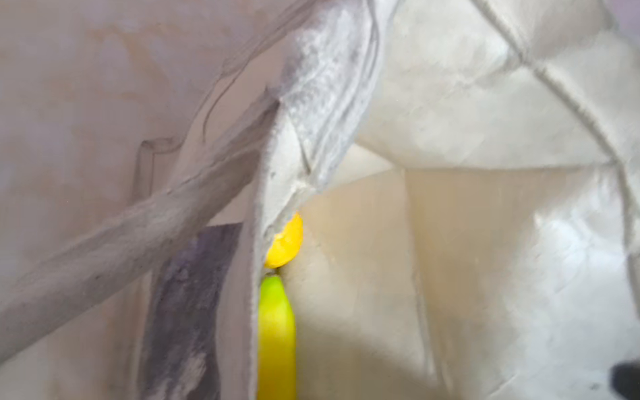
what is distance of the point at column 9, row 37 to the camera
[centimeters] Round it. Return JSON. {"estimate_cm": 32}
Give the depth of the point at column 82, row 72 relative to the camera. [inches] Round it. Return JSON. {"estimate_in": 14}
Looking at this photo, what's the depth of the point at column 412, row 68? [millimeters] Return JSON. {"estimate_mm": 215}
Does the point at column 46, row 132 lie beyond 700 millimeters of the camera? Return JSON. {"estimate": false}
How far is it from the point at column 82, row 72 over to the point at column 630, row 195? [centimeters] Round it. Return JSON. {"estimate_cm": 37}
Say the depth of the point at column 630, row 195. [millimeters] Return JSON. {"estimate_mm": 244}
